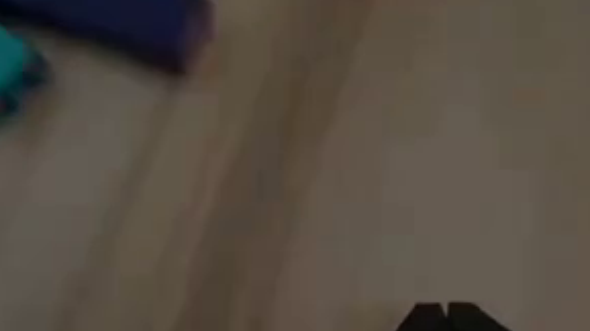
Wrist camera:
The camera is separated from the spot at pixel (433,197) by 19.9 cm.
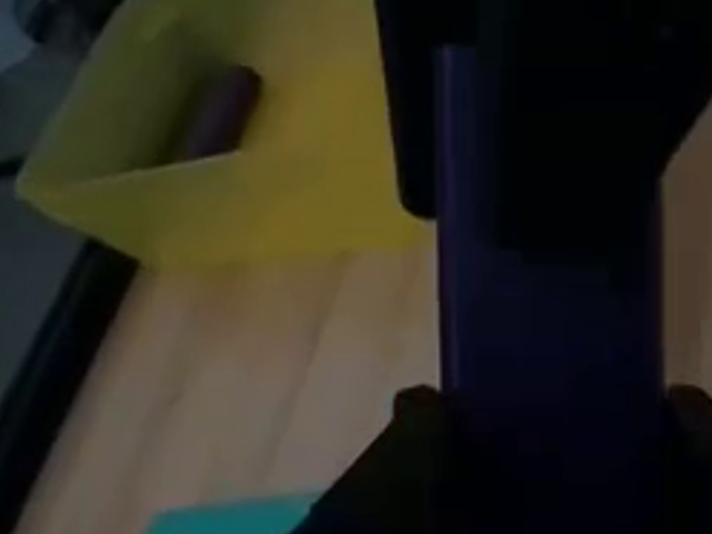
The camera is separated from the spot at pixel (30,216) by 257.6 cm.
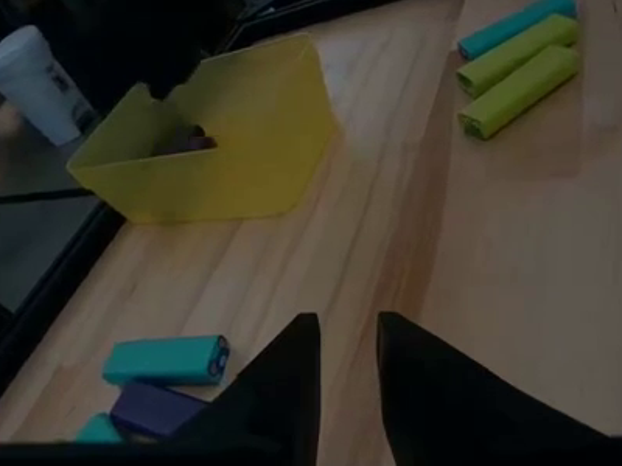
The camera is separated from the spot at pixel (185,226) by 38.1 cm.
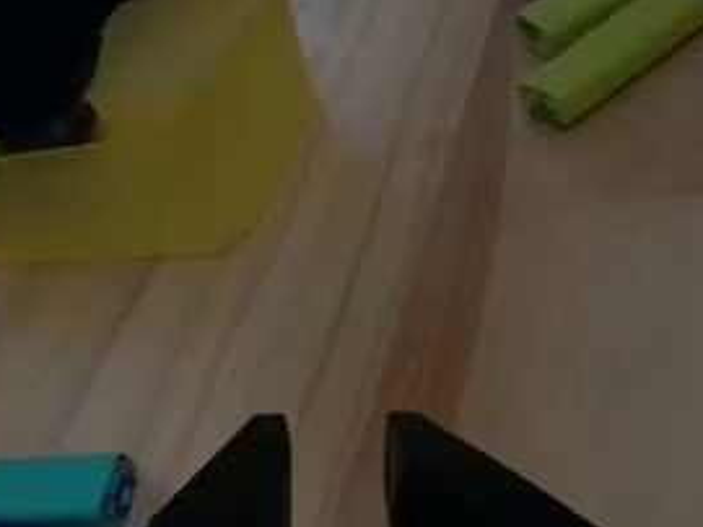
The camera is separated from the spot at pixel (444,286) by 28.2 cm.
